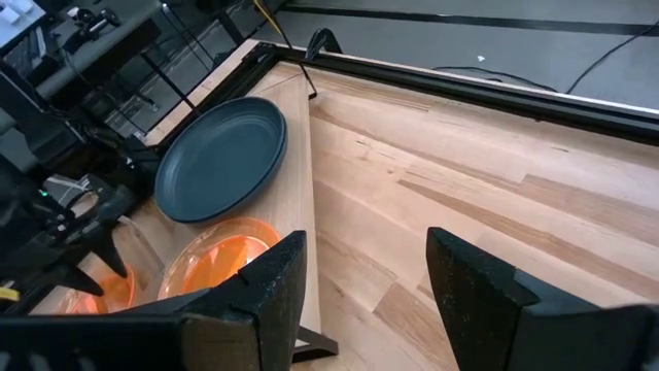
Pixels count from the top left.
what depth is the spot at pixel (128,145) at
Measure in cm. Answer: 62.8 cm
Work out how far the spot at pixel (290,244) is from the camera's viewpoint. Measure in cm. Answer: 9.0 cm
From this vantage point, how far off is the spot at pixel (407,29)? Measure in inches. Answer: 88.1 in
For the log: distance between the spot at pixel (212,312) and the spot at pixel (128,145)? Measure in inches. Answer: 27.1 in
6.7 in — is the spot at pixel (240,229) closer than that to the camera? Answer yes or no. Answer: No
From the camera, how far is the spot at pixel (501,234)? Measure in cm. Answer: 31.9 cm
